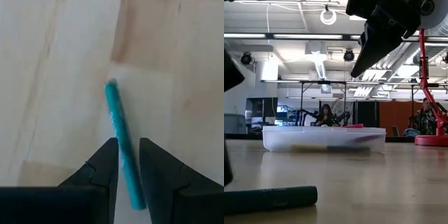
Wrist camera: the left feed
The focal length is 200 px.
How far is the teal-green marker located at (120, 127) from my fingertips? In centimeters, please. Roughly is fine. 2
